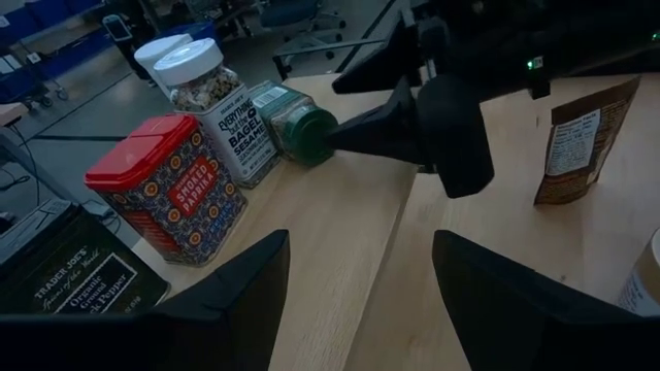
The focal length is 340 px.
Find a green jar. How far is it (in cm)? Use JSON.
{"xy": [299, 123], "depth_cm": 25.4}
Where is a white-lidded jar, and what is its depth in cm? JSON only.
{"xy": [209, 96], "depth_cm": 22.3}
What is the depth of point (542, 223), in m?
0.34
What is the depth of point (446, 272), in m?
0.10
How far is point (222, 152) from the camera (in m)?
0.24
